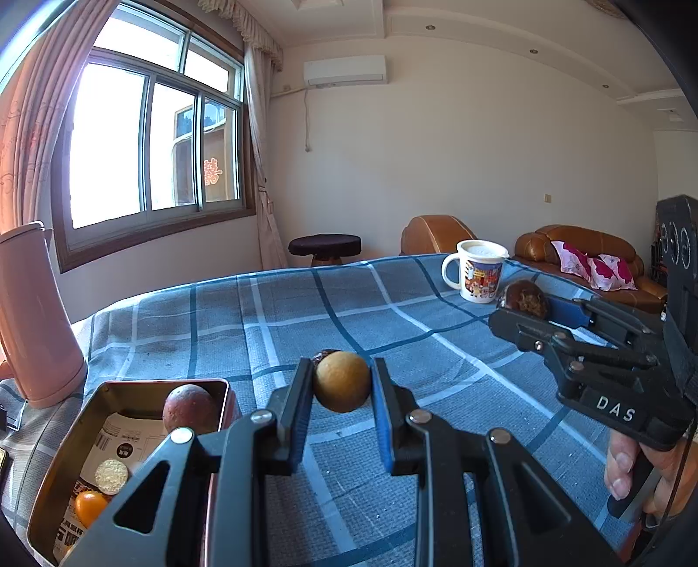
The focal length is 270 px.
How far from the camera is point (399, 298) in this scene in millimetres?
454

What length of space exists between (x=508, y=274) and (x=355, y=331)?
1.163 ft

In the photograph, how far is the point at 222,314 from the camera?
14.49 inches

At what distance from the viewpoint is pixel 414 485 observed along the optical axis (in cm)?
14.7

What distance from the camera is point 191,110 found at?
1302 mm

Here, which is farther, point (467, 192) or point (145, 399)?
point (467, 192)

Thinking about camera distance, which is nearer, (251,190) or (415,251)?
(415,251)

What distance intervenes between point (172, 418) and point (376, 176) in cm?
249.5

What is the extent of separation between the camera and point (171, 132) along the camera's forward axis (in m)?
1.191

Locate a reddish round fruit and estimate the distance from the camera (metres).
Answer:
[189, 408], 0.163 metres

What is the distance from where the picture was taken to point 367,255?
8.390ft

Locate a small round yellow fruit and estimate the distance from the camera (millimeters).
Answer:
[342,381], 104 millimeters

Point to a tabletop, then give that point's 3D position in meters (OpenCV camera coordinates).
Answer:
(271, 322), at (-0.101, 0.035, 0.375)

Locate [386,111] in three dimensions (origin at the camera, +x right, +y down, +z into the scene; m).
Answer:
(0.425, -1.754, 2.030)

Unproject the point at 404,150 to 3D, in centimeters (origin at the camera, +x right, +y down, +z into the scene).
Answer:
(58.1, -136.8, 215.1)

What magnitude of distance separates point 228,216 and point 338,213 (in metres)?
1.049

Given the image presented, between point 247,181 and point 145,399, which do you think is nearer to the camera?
point 145,399

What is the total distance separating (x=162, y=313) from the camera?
1.128ft

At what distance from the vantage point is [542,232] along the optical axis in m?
2.020

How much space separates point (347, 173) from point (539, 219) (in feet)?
6.707

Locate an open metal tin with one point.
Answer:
[51, 476]
